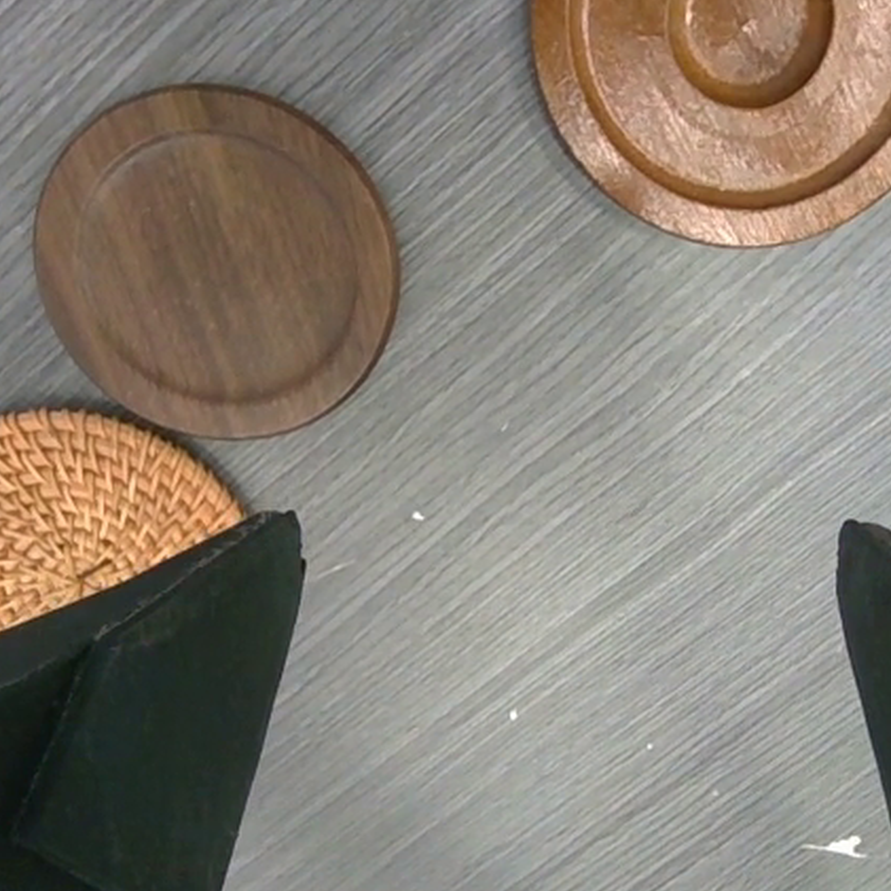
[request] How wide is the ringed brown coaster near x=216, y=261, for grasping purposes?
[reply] Something like 8.9cm.
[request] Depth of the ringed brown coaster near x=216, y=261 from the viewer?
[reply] Maybe 23.0cm.
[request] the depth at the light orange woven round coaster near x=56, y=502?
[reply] 24.5cm from the camera.
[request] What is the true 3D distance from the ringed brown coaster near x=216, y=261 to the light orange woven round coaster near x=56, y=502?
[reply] Around 8.1cm.
